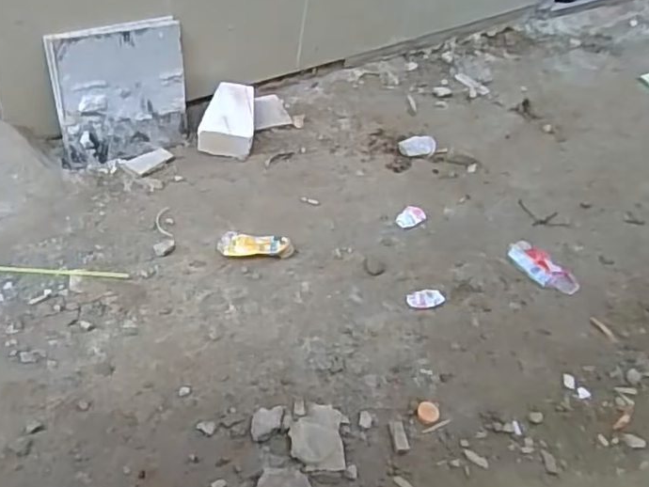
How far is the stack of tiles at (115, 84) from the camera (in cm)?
142.5
